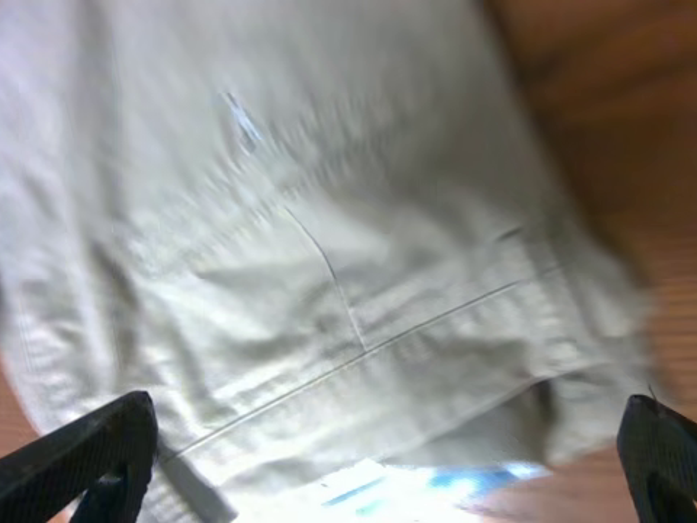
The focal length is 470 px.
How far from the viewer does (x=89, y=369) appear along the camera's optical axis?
250mm

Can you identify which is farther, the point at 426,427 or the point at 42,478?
the point at 426,427

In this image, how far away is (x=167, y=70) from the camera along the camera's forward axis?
0.762 ft

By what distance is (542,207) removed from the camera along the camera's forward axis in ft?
0.588

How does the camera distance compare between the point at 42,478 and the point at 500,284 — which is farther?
the point at 500,284

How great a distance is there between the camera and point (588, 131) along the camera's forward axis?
0.576ft

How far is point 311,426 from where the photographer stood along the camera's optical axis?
20.0 cm

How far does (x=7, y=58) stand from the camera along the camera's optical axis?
0.263 meters

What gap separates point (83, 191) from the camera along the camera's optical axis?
25.0 centimetres

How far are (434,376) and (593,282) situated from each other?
7.2 centimetres

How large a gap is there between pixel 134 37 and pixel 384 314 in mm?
183

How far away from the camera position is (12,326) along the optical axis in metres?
0.269

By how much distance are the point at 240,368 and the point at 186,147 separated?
0.107 m

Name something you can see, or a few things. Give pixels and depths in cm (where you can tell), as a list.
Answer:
- blue band (420,488)
- seamed cloth (304,262): 20.6 cm

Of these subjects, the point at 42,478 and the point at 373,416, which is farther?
the point at 373,416

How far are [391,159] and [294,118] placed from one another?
0.160ft

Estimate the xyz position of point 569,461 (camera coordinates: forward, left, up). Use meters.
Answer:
(0.183, -0.089, -0.081)

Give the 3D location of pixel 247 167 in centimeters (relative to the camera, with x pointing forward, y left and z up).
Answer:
(22.0, 4.6, 4.3)
